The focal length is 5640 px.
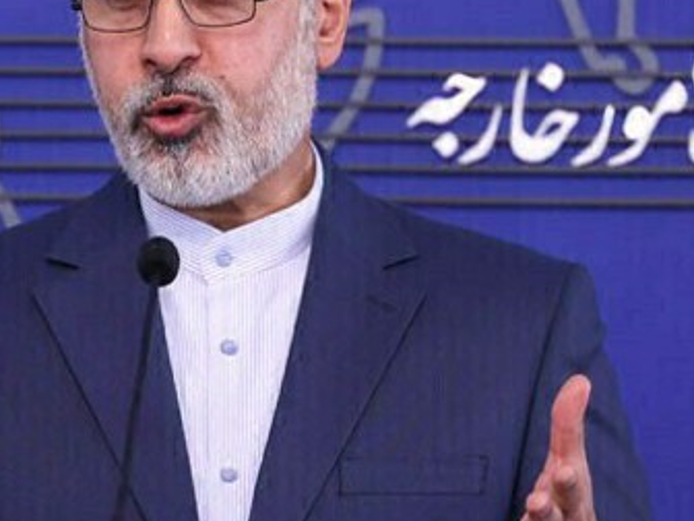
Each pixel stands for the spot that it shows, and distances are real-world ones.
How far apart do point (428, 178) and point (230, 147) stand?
2345mm

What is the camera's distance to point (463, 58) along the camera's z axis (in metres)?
7.33

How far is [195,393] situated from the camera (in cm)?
498

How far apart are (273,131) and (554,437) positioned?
130 centimetres

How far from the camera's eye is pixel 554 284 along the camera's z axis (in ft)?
17.0

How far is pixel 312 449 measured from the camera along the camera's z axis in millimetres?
4786

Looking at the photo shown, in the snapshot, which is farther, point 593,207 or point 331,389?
point 593,207

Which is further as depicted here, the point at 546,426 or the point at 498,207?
the point at 498,207

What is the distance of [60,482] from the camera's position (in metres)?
4.81

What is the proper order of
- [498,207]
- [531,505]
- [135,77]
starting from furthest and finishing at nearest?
[498,207], [135,77], [531,505]

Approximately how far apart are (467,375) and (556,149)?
238cm

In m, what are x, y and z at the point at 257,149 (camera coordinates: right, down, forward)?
(-0.08, -0.10, 5.02)

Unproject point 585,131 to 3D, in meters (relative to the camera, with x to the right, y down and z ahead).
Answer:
(0.31, -0.17, 7.31)

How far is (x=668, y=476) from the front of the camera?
7.23m

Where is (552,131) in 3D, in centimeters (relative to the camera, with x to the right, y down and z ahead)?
(27, -17, 731)

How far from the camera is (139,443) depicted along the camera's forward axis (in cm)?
480

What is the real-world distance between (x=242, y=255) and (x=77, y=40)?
2.16m

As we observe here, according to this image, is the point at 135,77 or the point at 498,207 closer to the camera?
the point at 135,77

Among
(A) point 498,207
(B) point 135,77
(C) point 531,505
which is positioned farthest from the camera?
(A) point 498,207

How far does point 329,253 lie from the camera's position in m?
5.11

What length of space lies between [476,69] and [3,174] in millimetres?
629

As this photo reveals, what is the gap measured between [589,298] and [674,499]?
205cm

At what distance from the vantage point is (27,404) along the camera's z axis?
4951 millimetres
